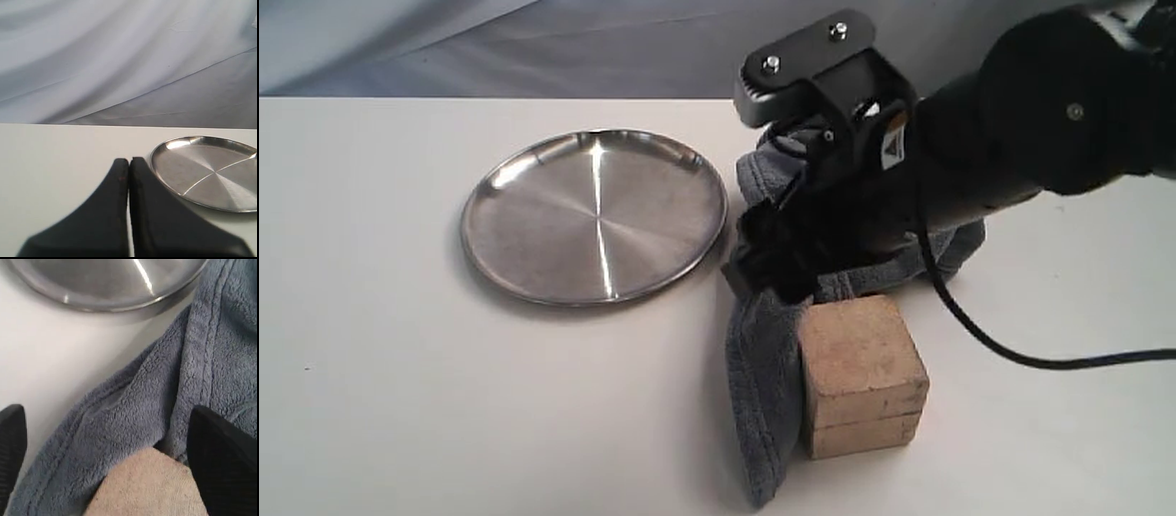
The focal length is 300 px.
The towel at column 214, row 357 lies to the gripper's right.
In the gripper's forward direction, the gap from the tips to the towel at column 214, row 357 measures 11.7cm.
